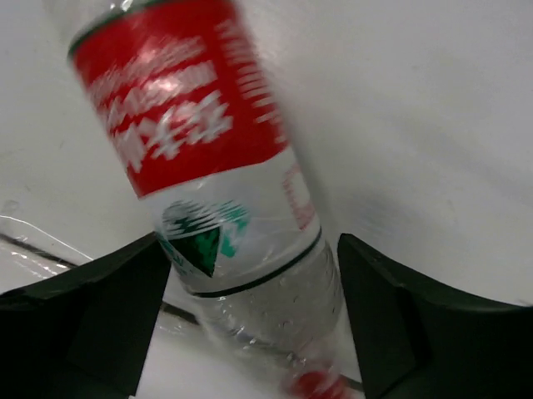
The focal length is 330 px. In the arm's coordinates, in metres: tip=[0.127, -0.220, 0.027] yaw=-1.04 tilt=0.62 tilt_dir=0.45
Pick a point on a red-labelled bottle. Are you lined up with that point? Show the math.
Red-labelled bottle: at (208, 158)
Spot straight below the gripper: (253, 239)
Gap right in the picture ≈ -0.014 m
Gap up in the picture ≈ 0.042 m
Picture right, in the arm's axes = (cos(yaw), sin(yaw)) = (cos(-1.04), sin(-1.04)) = (0.506, -0.862)
Picture up, in the arm's axes = (-sin(yaw), cos(yaw)) = (0.862, 0.506)
Move = gap right × picture right + gap up × picture up = -0.014 × (0.506, -0.862) + 0.042 × (0.862, 0.506) = (0.029, 0.033) m
Goal = tip + move = (0.127, -0.220) + (0.029, 0.033) = (0.156, -0.187) m
Distance to move = √(0.029² + 0.033²) = 0.044 m
Lined up (within 0.02 m)? 0.044 ≥ 0.02, so no
